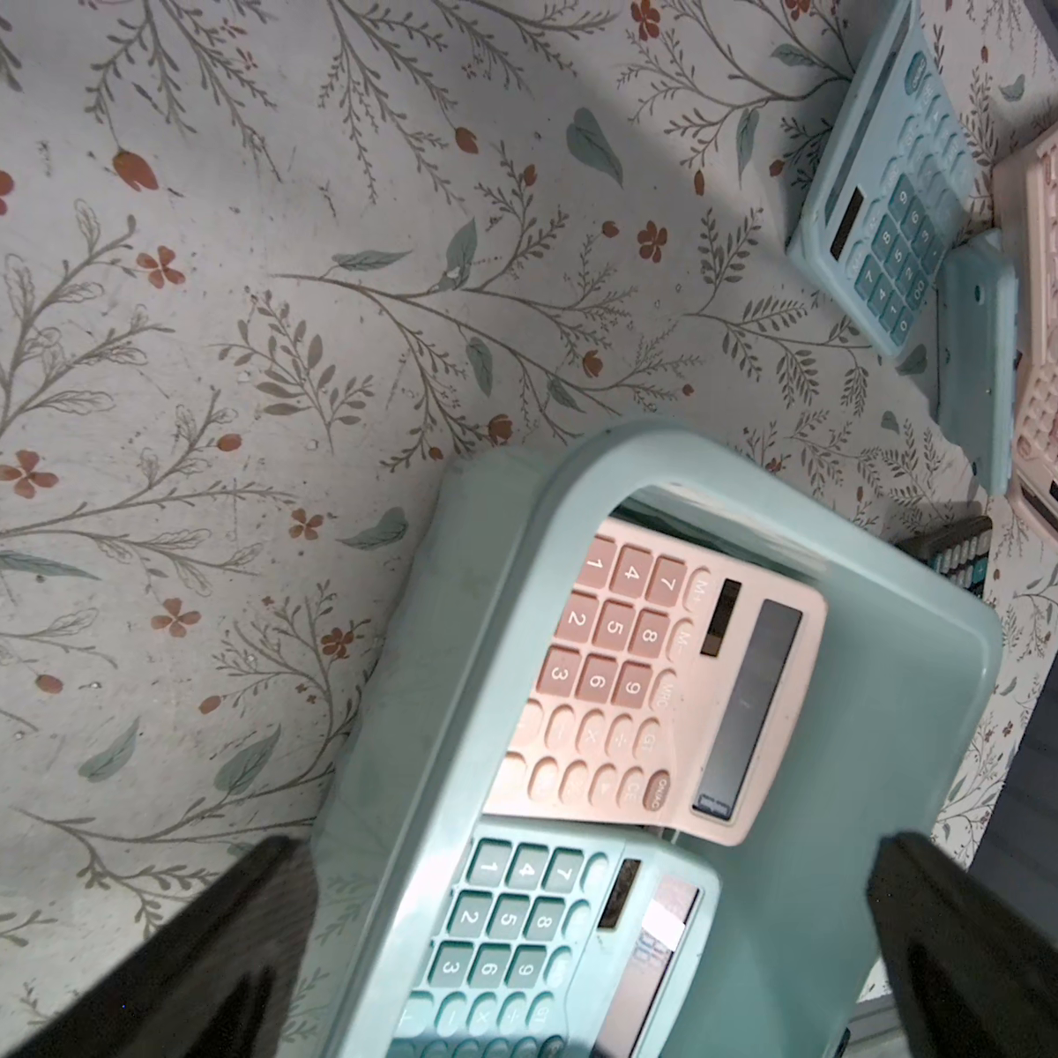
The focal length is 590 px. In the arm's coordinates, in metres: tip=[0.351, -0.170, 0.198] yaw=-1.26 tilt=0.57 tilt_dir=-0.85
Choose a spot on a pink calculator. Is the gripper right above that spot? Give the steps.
Pink calculator: pixel (659, 718)
Spot straight below the gripper: (494, 740)
Error right in the picture ≈ 0.102 m
Error up in the picture ≈ -0.064 m (measured in the arm's xy plane; from this camera angle, the point appears above the landing spot)
Picture right, in the arm's axes = (cos(yaw), sin(yaw)) = (cos(-1.26), sin(-1.26)) = (0.306, -0.952)
Picture up, in the arm's axes = (-sin(yaw), cos(yaw)) = (0.952, 0.306)
Move = error right · picture right + error up · picture up = 0.102 · (0.306, -0.952) + (-0.064) · (0.952, 0.306) = (-0.030, -0.117) m
New position = tip + move = (0.351, -0.170) + (-0.030, -0.117) = (0.321, -0.287) m
Length of the move = √((-0.030)² + (-0.117)²) = 0.121 m
Lined up (within 0.02 m)? 0.121 ≥ 0.02, so no
